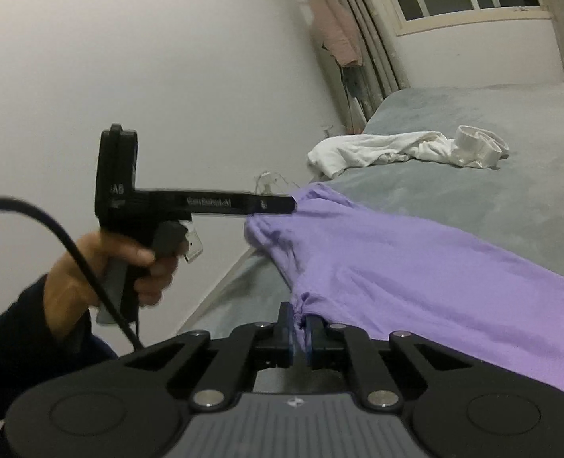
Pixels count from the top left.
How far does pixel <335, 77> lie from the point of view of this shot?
Around 2157 mm.
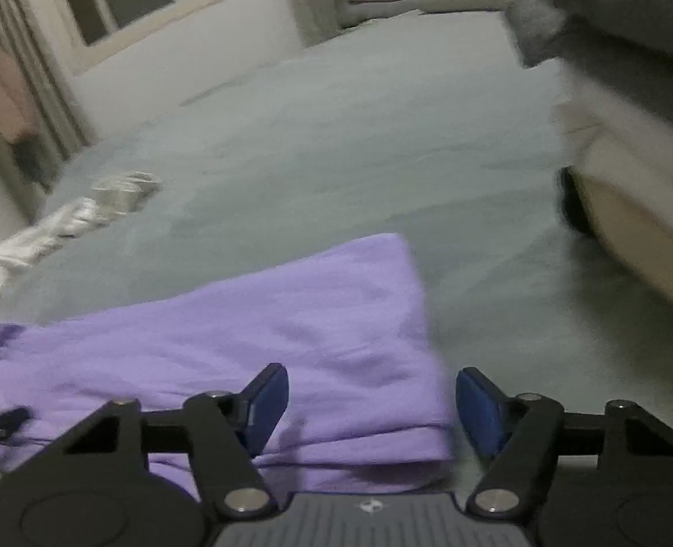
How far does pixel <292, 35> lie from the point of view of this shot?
Around 2478 mm.
